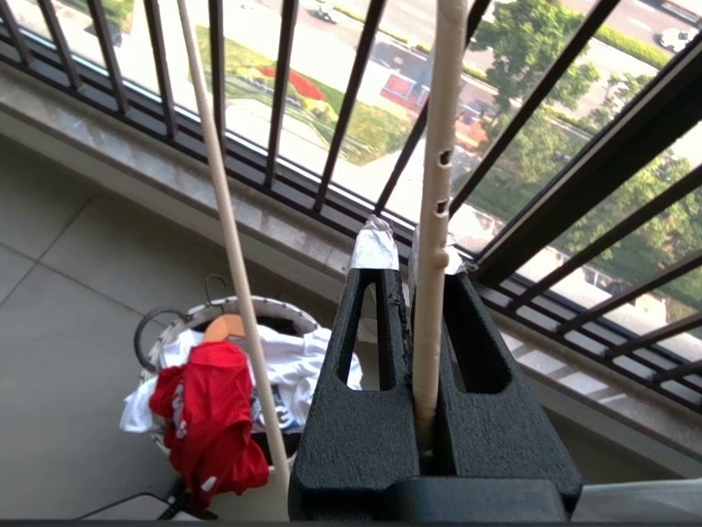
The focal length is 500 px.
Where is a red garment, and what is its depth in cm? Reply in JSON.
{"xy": [202, 392], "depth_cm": 86.1}
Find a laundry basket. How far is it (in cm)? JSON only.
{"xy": [271, 308], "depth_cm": 104.5}
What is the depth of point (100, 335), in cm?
125.6
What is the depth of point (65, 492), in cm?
110.9
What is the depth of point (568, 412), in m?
1.29
